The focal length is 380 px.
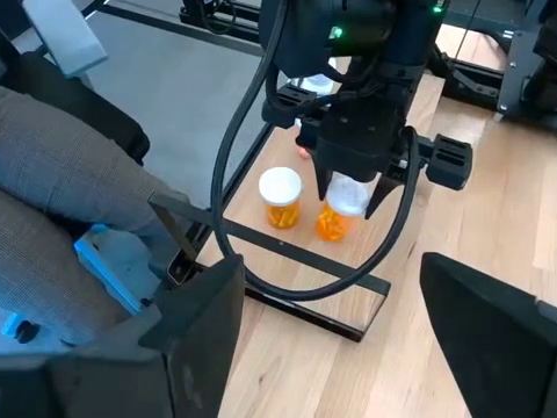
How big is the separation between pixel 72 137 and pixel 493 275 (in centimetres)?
65.9

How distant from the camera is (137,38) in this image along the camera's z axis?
216.3cm

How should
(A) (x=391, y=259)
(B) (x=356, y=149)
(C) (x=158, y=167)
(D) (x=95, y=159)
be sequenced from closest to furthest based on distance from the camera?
(B) (x=356, y=149)
(A) (x=391, y=259)
(D) (x=95, y=159)
(C) (x=158, y=167)

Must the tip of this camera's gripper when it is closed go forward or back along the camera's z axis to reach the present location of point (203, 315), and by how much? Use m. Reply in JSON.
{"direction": "back", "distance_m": 0.035}

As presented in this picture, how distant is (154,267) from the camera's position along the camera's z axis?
0.42 m

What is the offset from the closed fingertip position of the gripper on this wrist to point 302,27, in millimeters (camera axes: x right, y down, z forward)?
(-4, -124, 109)

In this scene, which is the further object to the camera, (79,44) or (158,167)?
(158,167)

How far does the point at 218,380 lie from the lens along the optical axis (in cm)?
8.4

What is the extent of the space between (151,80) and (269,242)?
1944 mm

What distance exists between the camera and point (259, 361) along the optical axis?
1.349 ft

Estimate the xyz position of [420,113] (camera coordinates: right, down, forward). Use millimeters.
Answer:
(204, -137, 518)

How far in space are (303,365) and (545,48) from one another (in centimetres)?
50.4

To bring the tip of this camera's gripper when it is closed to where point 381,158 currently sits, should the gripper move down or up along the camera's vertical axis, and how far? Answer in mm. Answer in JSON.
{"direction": "up", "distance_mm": 52}

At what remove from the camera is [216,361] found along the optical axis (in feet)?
0.27

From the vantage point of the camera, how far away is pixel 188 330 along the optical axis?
67mm

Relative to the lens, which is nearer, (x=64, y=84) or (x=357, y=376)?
(x=357, y=376)

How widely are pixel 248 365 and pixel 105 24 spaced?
8.013 feet

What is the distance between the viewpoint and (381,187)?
334mm

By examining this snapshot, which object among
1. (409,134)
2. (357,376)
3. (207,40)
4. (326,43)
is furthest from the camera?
(207,40)

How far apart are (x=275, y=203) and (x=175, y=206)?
0.11 metres

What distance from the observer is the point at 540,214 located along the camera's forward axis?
0.47 meters

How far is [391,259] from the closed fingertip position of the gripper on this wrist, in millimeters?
375

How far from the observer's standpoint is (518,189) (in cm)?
49.7

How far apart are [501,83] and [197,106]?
1522 mm

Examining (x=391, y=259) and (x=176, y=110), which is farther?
(x=176, y=110)

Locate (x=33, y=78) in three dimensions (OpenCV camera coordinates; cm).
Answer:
(-49.3, -26.3, 77.8)

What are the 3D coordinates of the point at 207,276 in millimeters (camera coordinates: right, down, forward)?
(-16, 16, 88)
